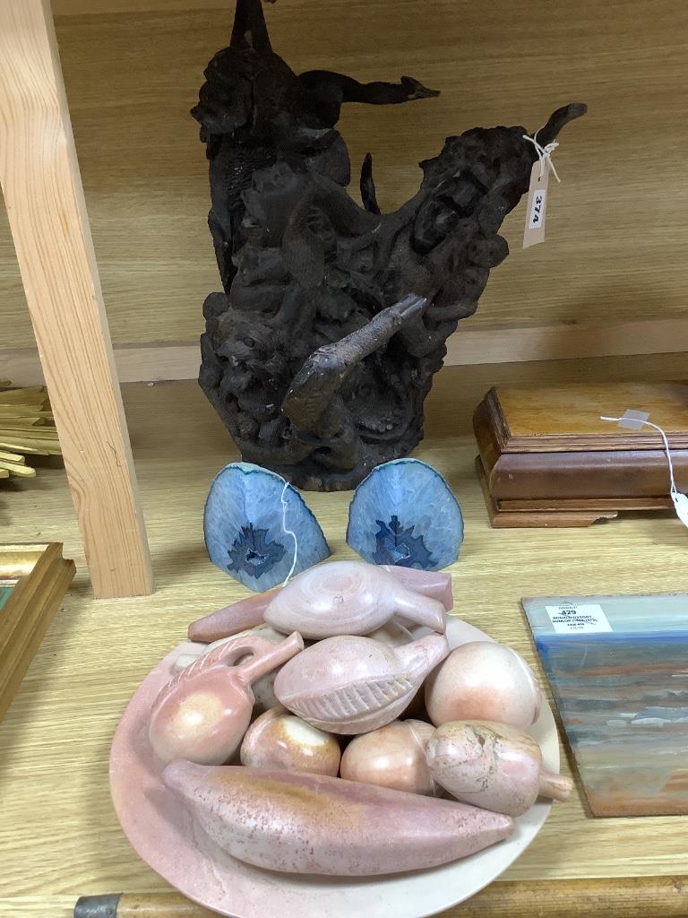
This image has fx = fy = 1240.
(1) From the camera's point of view, is the pink soapstone banana located at (328, 823) more than 10 in away? (Y/N)
Solution: Y
(2) Report the depth value at pixel (317, 724). Answer in a sentence.
Solution: It's roughly 29.5 in from the lens.
(3) Find the distance between pixel (65, 367) and the camera. Tell me briefly.
Solution: About 35.8 in from the camera.
(4) What's the camera's distance to pixel (576, 700)? Answer in a sentence.
Solution: Pixel (576, 700) sits about 34.1 in away.
(5) Give me the range from the camera to pixel (566, 569). Answer in a sentence.
Solution: I'd estimate 39.8 in.
